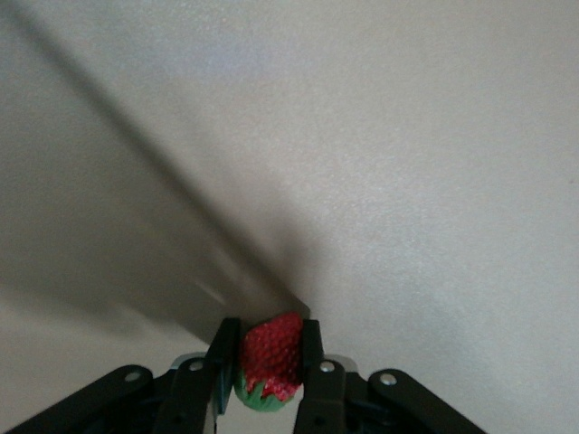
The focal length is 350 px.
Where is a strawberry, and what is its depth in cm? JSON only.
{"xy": [272, 355], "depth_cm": 13.6}
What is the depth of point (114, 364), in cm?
14.9
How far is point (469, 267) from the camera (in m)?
0.156
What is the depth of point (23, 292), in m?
0.136
